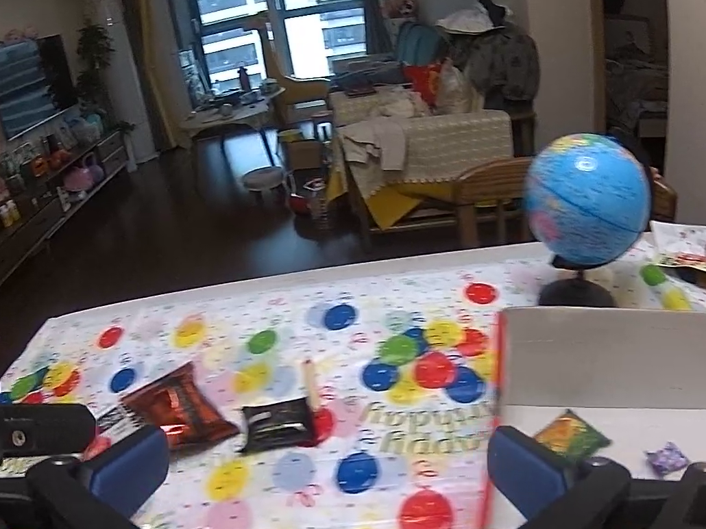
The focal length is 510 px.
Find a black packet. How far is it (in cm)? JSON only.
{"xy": [276, 425], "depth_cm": 46.0}
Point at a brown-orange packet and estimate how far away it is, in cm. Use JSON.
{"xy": [177, 408], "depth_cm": 46.6}
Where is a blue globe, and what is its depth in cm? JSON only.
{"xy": [586, 206], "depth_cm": 43.5}
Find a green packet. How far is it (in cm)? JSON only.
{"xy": [571, 436], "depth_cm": 39.5}
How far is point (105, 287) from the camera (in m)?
2.471
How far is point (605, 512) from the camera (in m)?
0.071
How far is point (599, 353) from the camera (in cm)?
39.8
